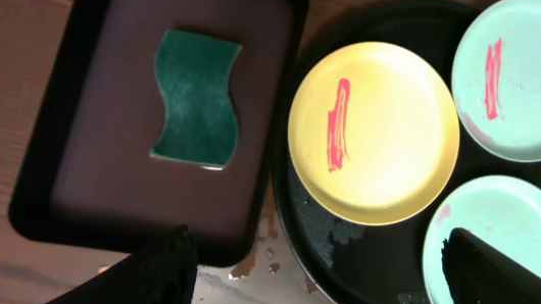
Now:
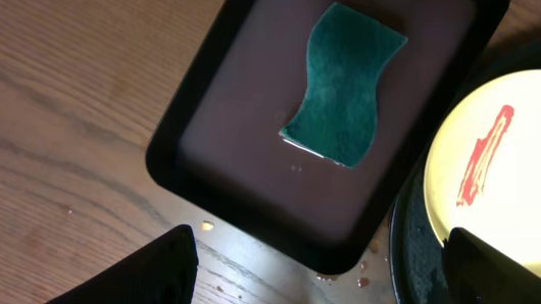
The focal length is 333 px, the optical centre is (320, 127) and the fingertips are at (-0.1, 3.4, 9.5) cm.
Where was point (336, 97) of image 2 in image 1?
[192, 109]
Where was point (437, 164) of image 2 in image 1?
[302, 142]
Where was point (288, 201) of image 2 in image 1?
[179, 215]
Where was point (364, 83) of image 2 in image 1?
[215, 90]
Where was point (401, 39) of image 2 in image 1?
[236, 47]
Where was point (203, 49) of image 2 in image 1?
[48, 94]
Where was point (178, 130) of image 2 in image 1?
[44, 184]
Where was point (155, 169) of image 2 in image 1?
[25, 228]
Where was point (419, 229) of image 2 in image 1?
[305, 202]
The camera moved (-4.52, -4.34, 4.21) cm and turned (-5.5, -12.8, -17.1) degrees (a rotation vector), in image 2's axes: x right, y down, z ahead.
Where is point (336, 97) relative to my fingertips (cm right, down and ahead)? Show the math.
Same point in image 1: (192, 109)
Lens distortion: small
With the camera's turn undone = (192, 109) rotated by (5.5, 12.8, 17.1) degrees = (285, 54)
Shift in x = 285 - 336 = -51 px
Pixels from centre = 285 - 320 = -35 px
Depth = (focal length · move right - pixels from centre · move ahead) / shift = (333 · (-4.52) - (-35) · 4.21) / (-51) = (-1505.16 - (-147.35)) / (-51) = -1357.81 / (-51) = 26.6 cm
Right of the camera = (x - centre x) · depth / focal length = (336 - 320) · 26.6 / 333 = 1.3 cm
Down from the camera = (y - centre y) · depth / focal length = (97 - 127) · 26.6 / 333 = -2.4 cm
Offset = (right, down, depth) - fingertips = (1.3, -2.4, 26.6) - (-0.1, 3.4, 9.5) = (1.4, -5.8, 17.1) cm
Would the fingertips close on that exact spot? no
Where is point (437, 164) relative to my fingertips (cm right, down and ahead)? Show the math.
Same point in image 1: (302, 142)
Lens distortion: small
With the camera's turn undone = (302, 142) rotated by (5.5, 12.8, 17.1) degrees = (377, 115)
Shift in x = 377 - 437 = -60 px
Pixels from centre = 377 - 320 = 57 px
Depth = (focal length · move right - pixels from centre · move ahead) / shift = (333 · (-4.52) - 57 · 4.21) / (-60) = (-1505.16 - 239.97) / (-60) = -1745.13 / (-60) = 29.1 cm
Right of the camera = (x - centre x) · depth / focal length = (437 - 320) · 29.1 / 333 = 10.2 cm
Down from the camera = (y - centre y) · depth / focal length = (164 - 127) · 29.1 / 333 = 3.2 cm
Offset = (right, down, depth) - fingertips = (10.2, 3.2, 29.1) - (-0.1, 3.4, 9.5) = (10.3, -0.2, 19.6) cm
Would the fingertips close on that exact spot? no
